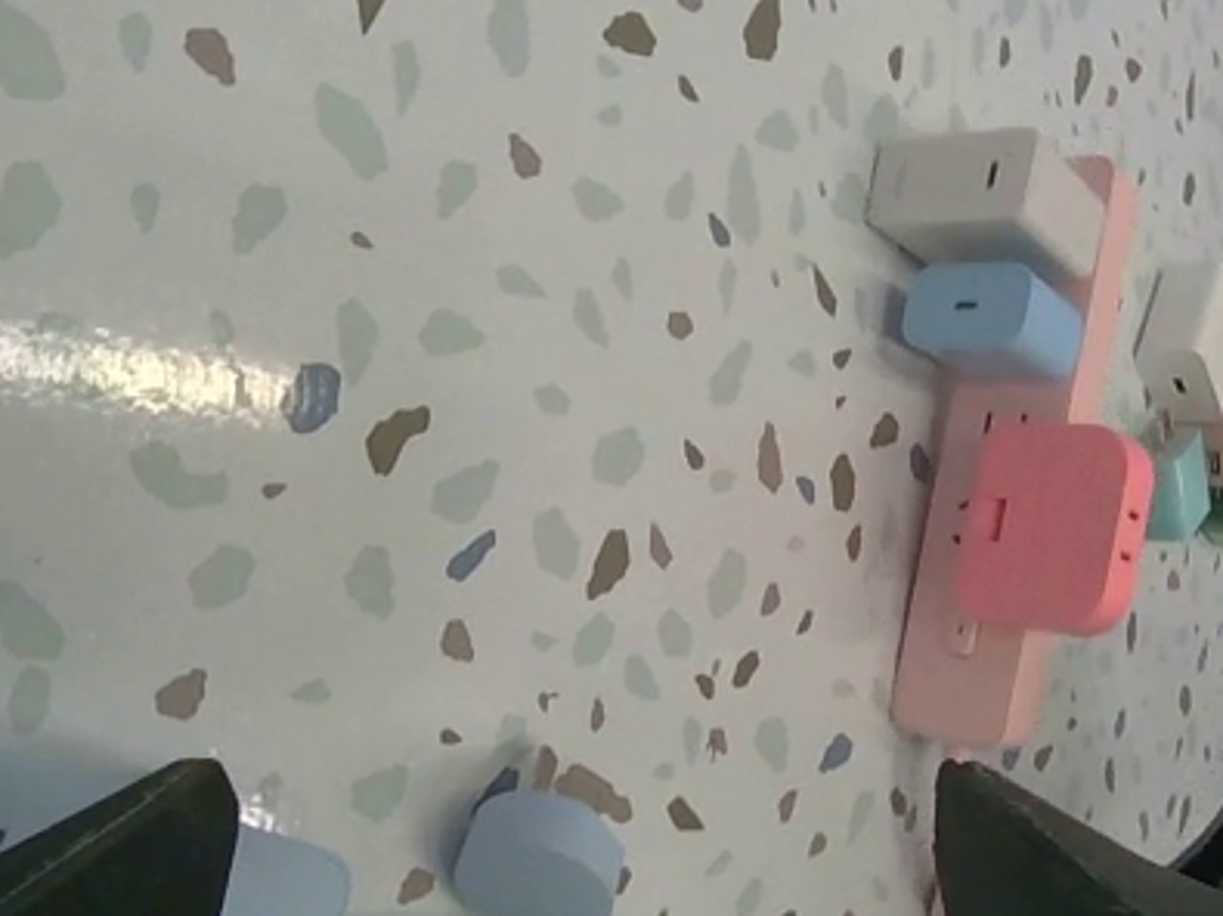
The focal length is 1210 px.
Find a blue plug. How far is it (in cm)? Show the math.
Position in the image: (989, 320)
Edges: (902, 315), (1081, 324)
Apparent size = √((1081 - 902)² + (324 - 315)²) = 179 px
True size ≈ 5.8 cm
Distance = focal length · true size / apparent size = 1210 · 5.8 / 179 = 39.2 cm
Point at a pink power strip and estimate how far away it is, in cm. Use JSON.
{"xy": [961, 673], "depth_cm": 40.5}
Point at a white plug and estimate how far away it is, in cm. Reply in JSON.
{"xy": [989, 193], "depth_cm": 35.9}
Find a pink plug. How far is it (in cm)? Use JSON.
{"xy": [1044, 521], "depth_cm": 38.4}
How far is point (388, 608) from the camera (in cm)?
26.0
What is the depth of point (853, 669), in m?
0.402
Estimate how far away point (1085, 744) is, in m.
0.557
